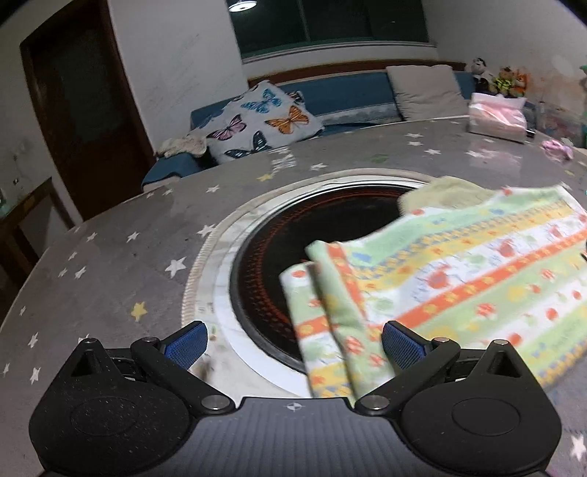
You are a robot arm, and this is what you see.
**Looking at this photo, what's the depth of the spot at column 222, row 61?
[1] 2.9 feet
[2] 4.7 feet
[3] 13.0 feet
[4] 7.8 feet**
2

**Looking at this photo, what's the depth of the spot at column 138, row 152?
[1] 3.6 feet
[2] 5.7 feet**
2

**Looking at this photo, what's the depth of the spot at column 348, row 113?
[1] 5.4 feet
[2] 9.4 feet
[3] 16.5 feet**
1

**Looking at this photo, what's the depth of the spot at column 215, row 80?
[1] 1.2 feet
[2] 2.4 feet
[3] 5.0 feet
[4] 0.6 feet**
3

